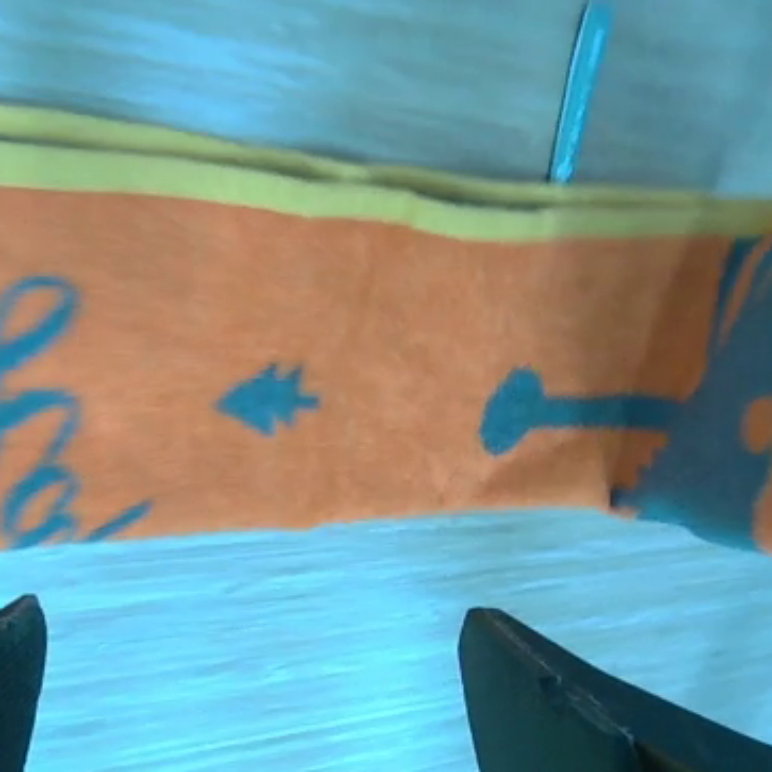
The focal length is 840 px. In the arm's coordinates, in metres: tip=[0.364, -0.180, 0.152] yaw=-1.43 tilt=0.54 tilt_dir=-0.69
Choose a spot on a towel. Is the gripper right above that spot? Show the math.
Towel: pixel (66, 326)
Spot straight below the gripper: (88, 372)
Offset right in the image ≈ -0.005 m
Offset up in the image ≈ 0.015 m
Image right, in the arm's axes = (cos(yaw), sin(yaw)) = (cos(-1.43), sin(-1.43)) = (0.140, -0.990)
Image up, in the arm's axes = (-sin(yaw), cos(yaw)) = (0.990, 0.140)
Move = offset right × image right + offset up × image up = -0.005 × (0.140, -0.990) + 0.015 × (0.990, 0.140) = (0.014, 0.007) m
Target = tip + move = (0.364, -0.180) + (0.014, 0.007) = (0.378, -0.173) m
Length of the move = √(0.014² + 0.007²) = 0.016 m
Lined up (within 0.02 m)? 0.016 < 0.02, so yes
